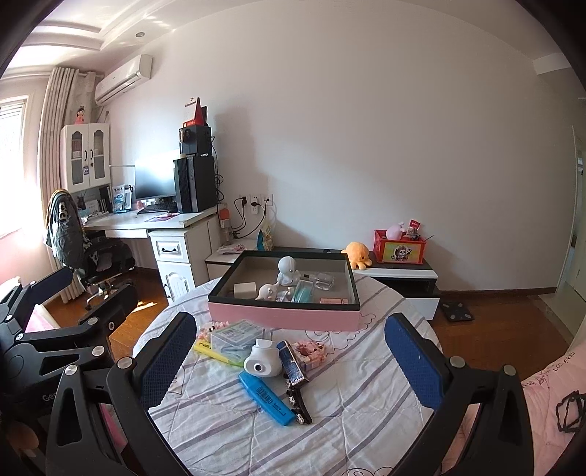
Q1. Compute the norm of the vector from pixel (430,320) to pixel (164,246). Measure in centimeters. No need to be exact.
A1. 184cm

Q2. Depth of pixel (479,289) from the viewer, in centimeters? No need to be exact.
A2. 146cm

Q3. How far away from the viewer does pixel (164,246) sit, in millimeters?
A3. 1220mm

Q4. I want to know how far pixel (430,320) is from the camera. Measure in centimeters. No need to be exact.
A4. 133cm

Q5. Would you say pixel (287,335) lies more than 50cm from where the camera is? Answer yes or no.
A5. No

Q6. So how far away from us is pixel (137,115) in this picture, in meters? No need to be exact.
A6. 1.50m

